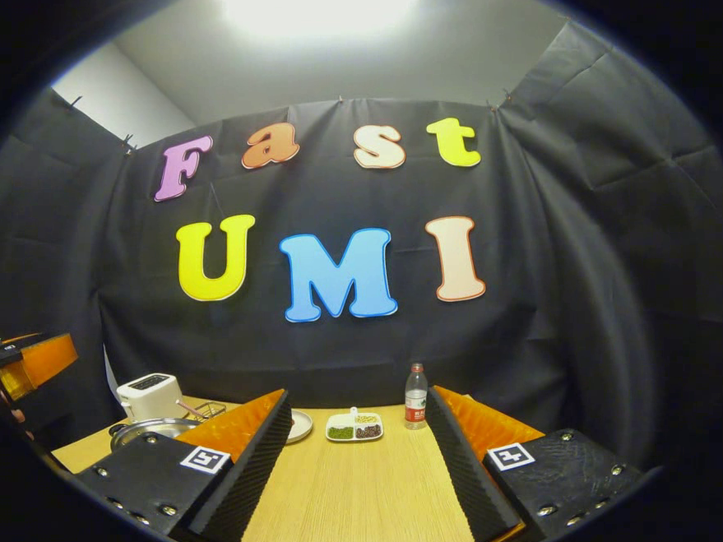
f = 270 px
<question>Estimate depth: the point at [503, 314]. No need to be exact.</question>
<answer>The point at [503, 314] sits about 79 cm away.</answer>
<question>Can you tell how far the point at [198, 322] is from the camera? No need to be exact.</question>
<answer>Around 79 cm.</answer>
<question>Under 100 cm from the camera, the point at [549, 279]? Yes or no?</question>
<answer>Yes.</answer>
<question>the depth at the point at [452, 141]? No need to be exact.</question>
<answer>Maybe 91 cm.</answer>
<question>Tell me which of the point at [174, 139] and the point at [579, 327] sits nearer to the lens.</question>
<answer>That's the point at [579, 327].</answer>
<question>What is the direct line distance between the point at [174, 139] and the point at [503, 314]? No need to be exact.</question>
<answer>Approximately 162 cm.</answer>
<question>Give me the range from the camera to the point at [157, 232]. No need to be exact.</question>
<answer>Close to 82 cm.</answer>
<question>How far apart are the point at [157, 232] and the point at [549, 279] in real space, point to point? No need to be exact.</question>
<answer>Roughly 146 cm in a straight line.</answer>
